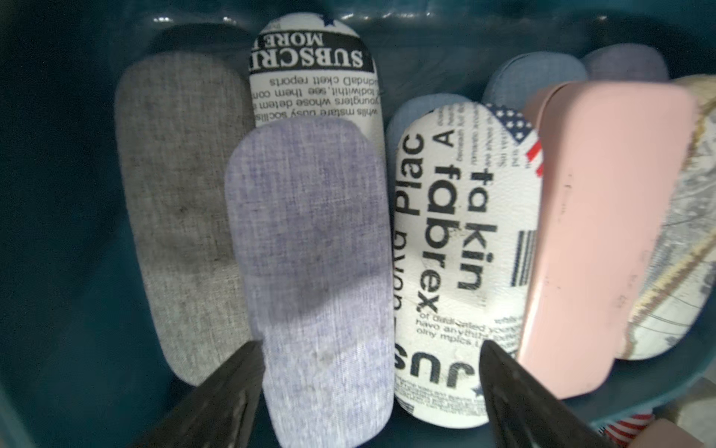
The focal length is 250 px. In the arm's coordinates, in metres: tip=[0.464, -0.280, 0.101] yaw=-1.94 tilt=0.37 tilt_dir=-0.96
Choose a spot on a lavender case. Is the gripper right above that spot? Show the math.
Lavender case: pixel (310, 252)
Where the gripper would land: (360, 343)
Error right in the picture ≈ -0.018 m
Error up in the picture ≈ 0.039 m
Picture right, in the arm's axes = (cos(yaw), sin(yaw)) = (cos(-1.94), sin(-1.94)) = (-0.361, -0.933)
Picture up, in the arm's axes = (-sin(yaw), cos(yaw)) = (0.933, -0.361)
Move = error right × picture right + error up × picture up = -0.018 × (-0.361, -0.933) + 0.039 × (0.933, -0.361) = (0.043, 0.003) m
New position = tip + move = (0.464, -0.280) + (0.043, 0.003) = (0.507, -0.277) m
Length of the move = √(0.043² + 0.003²) = 0.043 m
Lined up (within 0.02 m)? 0.043 ≥ 0.02, so no
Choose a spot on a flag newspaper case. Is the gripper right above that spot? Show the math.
Flag newspaper case: pixel (460, 232)
Where the gripper would land: (360, 343)
Error right in the picture ≈ 0.039 m
Error up in the picture ≈ 0.043 m
Picture right, in the arm's axes = (cos(yaw), sin(yaw)) = (cos(-1.94), sin(-1.94)) = (-0.361, -0.933)
Picture up, in the arm's axes = (-sin(yaw), cos(yaw)) = (0.933, -0.361)
Move = error right × picture right + error up × picture up = 0.039 × (-0.361, -0.933) + 0.043 × (0.933, -0.361) = (0.026, -0.052) m
New position = tip + move = (0.464, -0.280) + (0.026, -0.052) = (0.490, -0.332) m
Length of the move = √(0.026² + (-0.052)²) = 0.058 m
Lined up (within 0.02 m)? 0.058 ≥ 0.02, so no
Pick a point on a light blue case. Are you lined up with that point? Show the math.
Light blue case: pixel (534, 77)
Where the gripper would land: (360, 343)
Error right in the picture ≈ 0.093 m
Error up in the picture ≈ 0.109 m
Picture right, in the arm's axes = (cos(yaw), sin(yaw)) = (cos(-1.94), sin(-1.94)) = (-0.361, -0.933)
Picture up, in the arm's axes = (-sin(yaw), cos(yaw)) = (0.933, -0.361)
Move = error right × picture right + error up × picture up = 0.093 × (-0.361, -0.933) + 0.109 × (0.933, -0.361) = (0.068, -0.126) m
New position = tip + move = (0.464, -0.280) + (0.068, -0.126) = (0.532, -0.406) m
Length of the move = √(0.068² + (-0.126)²) = 0.143 m
Lined up (within 0.02 m)? 0.143 ≥ 0.02, so no
